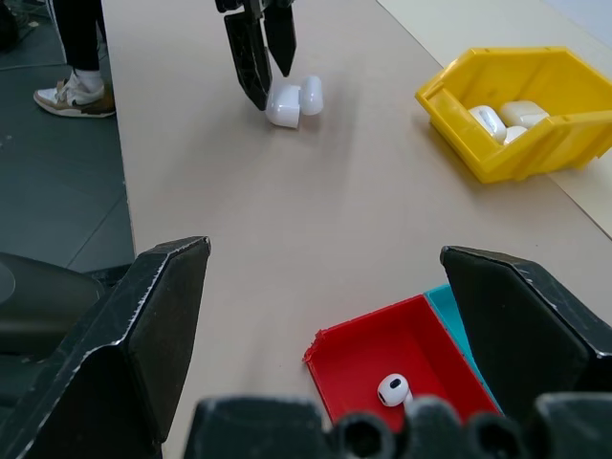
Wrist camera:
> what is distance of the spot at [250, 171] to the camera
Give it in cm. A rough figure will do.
I'd estimate 31 cm.
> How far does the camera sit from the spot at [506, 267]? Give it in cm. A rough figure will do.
The depth is 7 cm.
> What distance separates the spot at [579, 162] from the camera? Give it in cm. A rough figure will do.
Depth: 37 cm.
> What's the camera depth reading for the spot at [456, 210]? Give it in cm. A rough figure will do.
31 cm, roughly.
